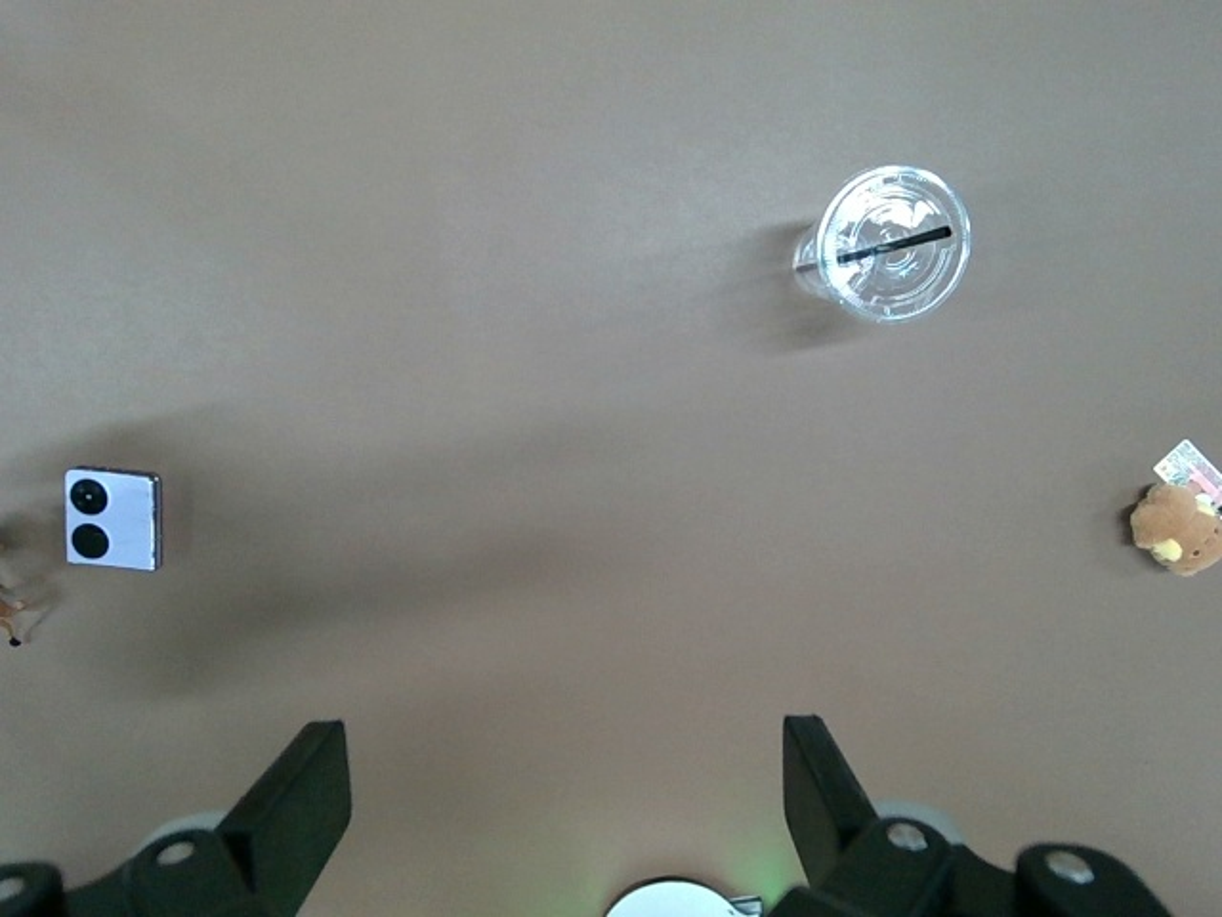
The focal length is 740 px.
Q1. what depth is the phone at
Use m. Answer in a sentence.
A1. The phone sits about 0.619 metres away.

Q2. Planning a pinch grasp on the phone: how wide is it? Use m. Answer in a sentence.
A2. My estimate is 0.080 metres.

